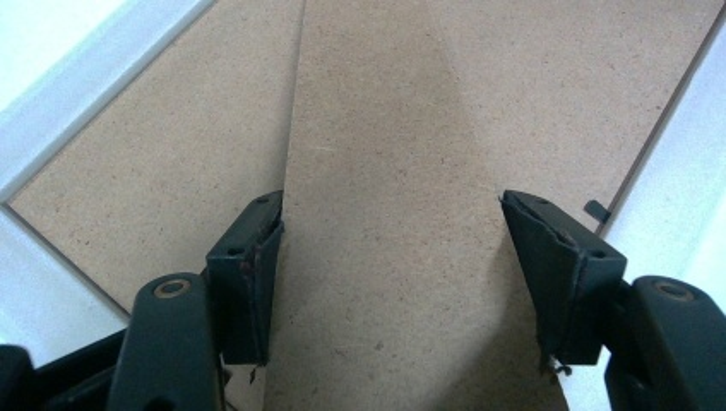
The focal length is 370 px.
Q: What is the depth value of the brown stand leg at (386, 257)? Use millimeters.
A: 78 mm
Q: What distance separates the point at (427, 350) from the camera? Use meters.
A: 0.071 m
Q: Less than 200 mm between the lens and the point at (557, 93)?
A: yes
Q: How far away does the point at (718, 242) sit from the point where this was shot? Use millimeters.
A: 117 mm
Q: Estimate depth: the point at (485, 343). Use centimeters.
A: 7.1 cm
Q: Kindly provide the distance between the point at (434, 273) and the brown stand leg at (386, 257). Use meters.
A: 0.010 m
